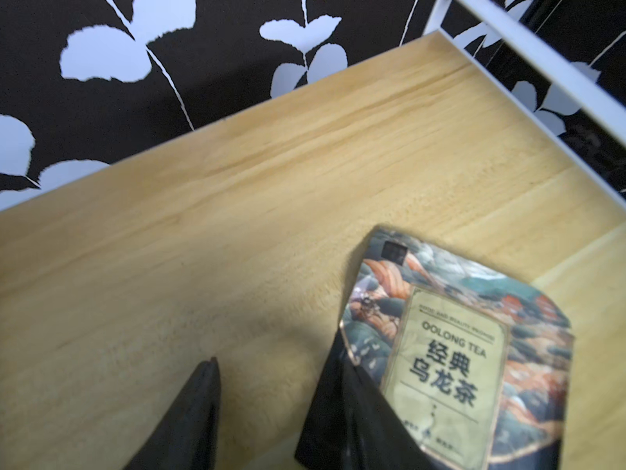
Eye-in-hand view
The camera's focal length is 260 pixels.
camera proximity pixel (354, 187) vs pixel (0, 51)	pixel (354, 187)
farther object (pixel (128, 204) | pixel (242, 416))	pixel (128, 204)
pixel (511, 200) observed depth	5.2 inches
point-to-point distance pixel (242, 416)–pixel (0, 51)	14.9 inches
camera depth of pixel (515, 325)	4.3 inches
